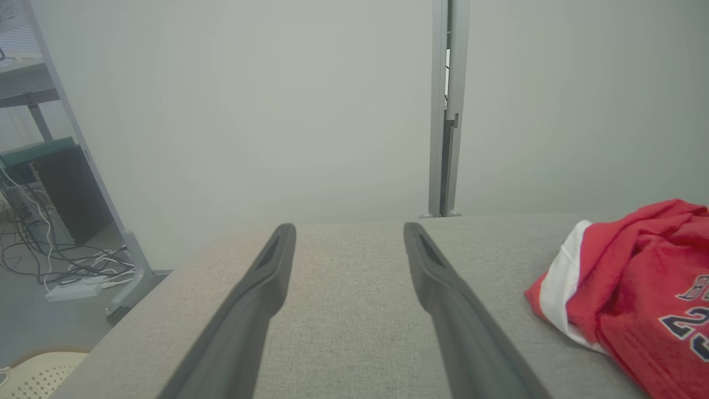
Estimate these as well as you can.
- How far off is the garment at [637, 287] from point [371, 291]? In m, please.
- Roughly 0.224 meters in a straight line.
- If you stretched a string from point [71, 265] straight to point [97, 20], how long would it be? In m, please.
- Roughly 1.100 meters in a straight line.
- What's nearer the camera in this picture, point [71, 265] or the garment at [637, 287]?
- The garment at [637, 287] is in front.
- Does point [491, 77] appear closer to the camera than point [76, 194] in this picture? (Y/N)
- Y
- Given point [371, 291] and point [97, 20], return the one farther from the camera.
- It would be point [97, 20].
